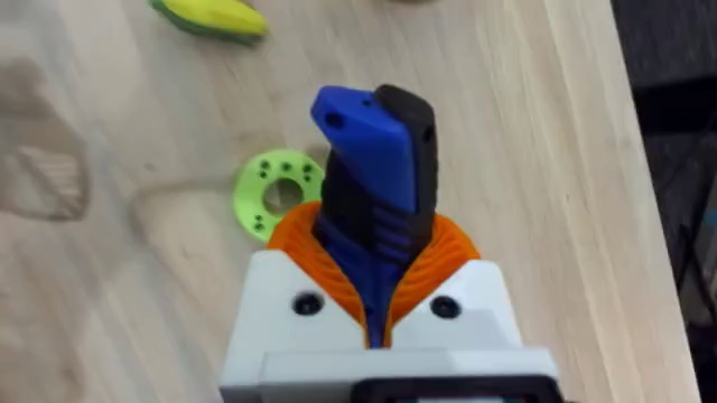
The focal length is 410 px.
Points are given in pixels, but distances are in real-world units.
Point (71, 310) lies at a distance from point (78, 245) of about 5.8 cm.
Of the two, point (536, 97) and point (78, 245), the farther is point (536, 97).
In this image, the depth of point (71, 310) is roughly 35.7 cm.
